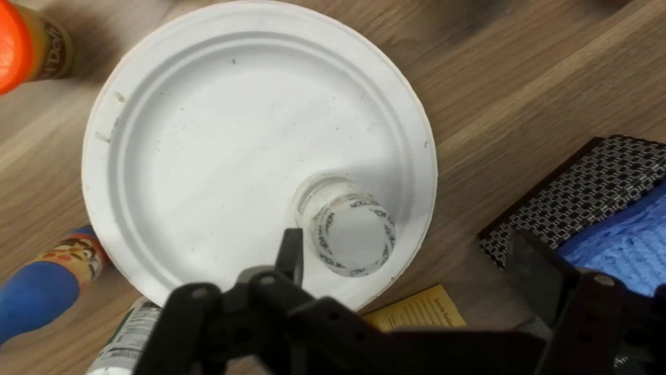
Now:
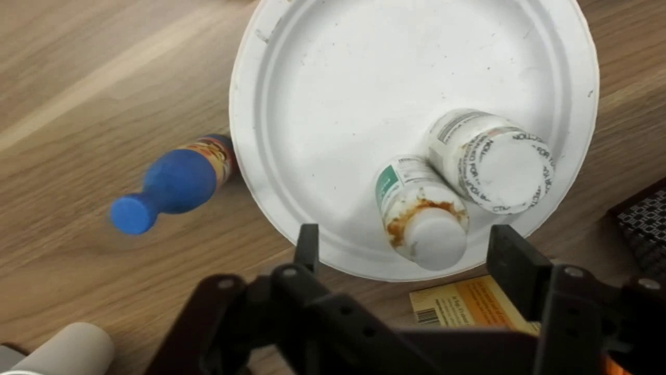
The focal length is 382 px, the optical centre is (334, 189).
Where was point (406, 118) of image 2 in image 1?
[271, 183]
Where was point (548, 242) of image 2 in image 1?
[429, 271]
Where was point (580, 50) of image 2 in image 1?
[408, 108]
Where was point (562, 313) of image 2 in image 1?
on the gripper
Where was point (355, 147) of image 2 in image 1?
[228, 217]
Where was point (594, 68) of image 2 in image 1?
[424, 122]
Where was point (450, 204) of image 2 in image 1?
hidden
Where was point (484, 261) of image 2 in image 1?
[369, 302]
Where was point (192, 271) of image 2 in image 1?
[96, 354]
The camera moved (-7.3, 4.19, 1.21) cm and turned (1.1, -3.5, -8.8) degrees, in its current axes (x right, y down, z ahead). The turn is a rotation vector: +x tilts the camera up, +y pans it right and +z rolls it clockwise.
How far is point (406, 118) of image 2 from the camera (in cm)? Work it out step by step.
Match in image 1: (271, 183)
Lens distortion: small
Corrected for the turn = (271, 183) rotated by (-1.1, 3.5, 8.8) degrees = (296, 183)
Disparity in x = 296 - 406 = -110 px
Pixels from centre = 296 - 334 = -38 px
Depth = (focal length · move right - pixels from centre · move ahead) / disparity = (382 · (-7.3) - (-38) · 1.21) / (-110) = (-2788.6 - (-45.98)) / (-110) = -2742.62 / (-110) = 24.9 cm
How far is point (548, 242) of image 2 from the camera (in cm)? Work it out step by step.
Match in image 1: (429, 271)
Lens distortion: small
Corrected for the turn = (429, 271) rotated by (-1.1, 3.5, 8.8) degrees = (440, 296)
Disparity in x = 440 - 548 = -108 px
Pixels from centre = 440 - 334 = 106 px
Depth = (focal length · move right - pixels from centre · move ahead) / disparity = (382 · (-7.3) - 106 · 1.21) / (-108) = (-2788.6 - 128.26) / (-108) = -2916.86 / (-108) = 27.0 cm
